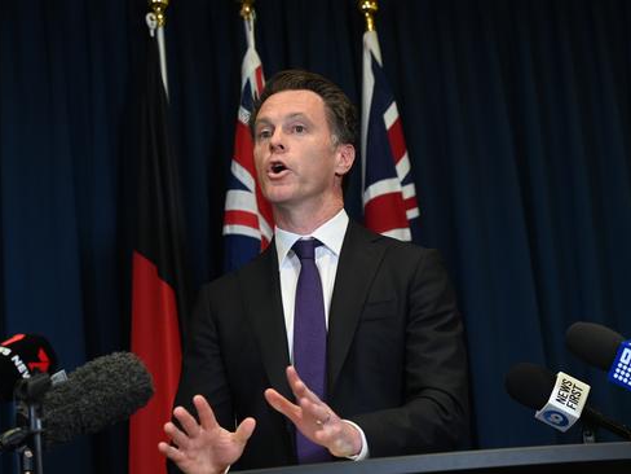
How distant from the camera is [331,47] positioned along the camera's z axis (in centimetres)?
509

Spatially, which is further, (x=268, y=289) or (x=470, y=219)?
(x=470, y=219)

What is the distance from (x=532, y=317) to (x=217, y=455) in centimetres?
292

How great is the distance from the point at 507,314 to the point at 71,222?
194 centimetres

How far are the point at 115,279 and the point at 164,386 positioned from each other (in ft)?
1.84

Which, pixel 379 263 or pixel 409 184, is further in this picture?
pixel 409 184

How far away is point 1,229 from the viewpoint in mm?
4387

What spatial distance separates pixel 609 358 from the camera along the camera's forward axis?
2375 mm

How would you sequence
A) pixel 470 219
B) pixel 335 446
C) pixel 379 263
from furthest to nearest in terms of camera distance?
pixel 470 219, pixel 379 263, pixel 335 446

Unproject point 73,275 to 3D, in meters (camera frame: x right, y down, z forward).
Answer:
(-0.95, 0.15, 4.41)

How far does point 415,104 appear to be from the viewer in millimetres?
5088

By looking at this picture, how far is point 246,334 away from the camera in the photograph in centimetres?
304

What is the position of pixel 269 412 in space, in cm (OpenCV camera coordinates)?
(-12, 46, 294)

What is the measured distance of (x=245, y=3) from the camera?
4895mm

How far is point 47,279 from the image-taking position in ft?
14.4

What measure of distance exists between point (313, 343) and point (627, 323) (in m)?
2.66

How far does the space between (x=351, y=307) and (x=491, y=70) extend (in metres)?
2.55

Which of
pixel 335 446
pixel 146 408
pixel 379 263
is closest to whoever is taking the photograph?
pixel 335 446

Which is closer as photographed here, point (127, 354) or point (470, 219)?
point (127, 354)

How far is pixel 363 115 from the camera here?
16.1 feet

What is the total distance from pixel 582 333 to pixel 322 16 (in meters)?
2.93

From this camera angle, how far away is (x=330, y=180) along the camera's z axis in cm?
331

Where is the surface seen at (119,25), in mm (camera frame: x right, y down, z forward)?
(-841, -908, 4835)
